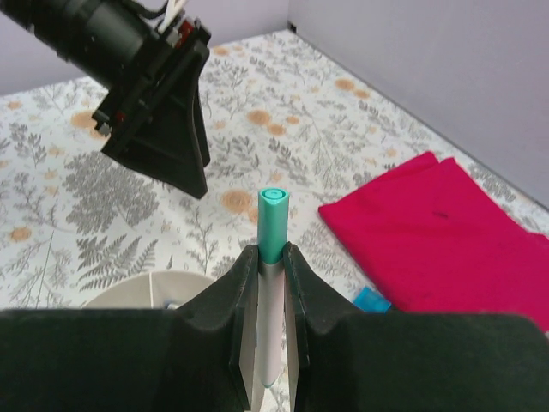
Distance (the teal-capped marker at (x=273, y=225), pixel (x=471, y=204)):
40.5 cm
the teal-capped marker at (x=273, y=225) depth (from camera):
13.3 cm
which farther pixel (x=418, y=229) vs pixel (x=262, y=152):
pixel (x=262, y=152)
closer: pixel (x=29, y=227) or pixel (x=471, y=204):
pixel (x=29, y=227)
distance camera to pixel (x=503, y=208):
47.5 cm
far object pixel (x=425, y=47) vs pixel (x=159, y=338):
pixel (x=425, y=47)
